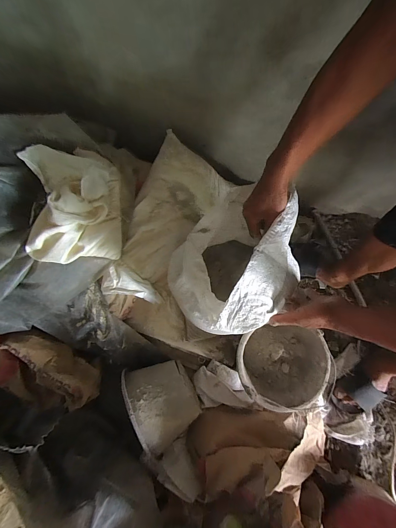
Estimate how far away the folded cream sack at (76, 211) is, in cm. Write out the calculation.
Edge pixels: (66, 152), (66, 264)
Actual size ≈ 30.1 cm
Apparent size = 264 - 152 = 112 px
Focal length ≈ 260 px
Depth = focal length * actual size / apparent size = 260 * 30.1 / 112 = 69.9 cm
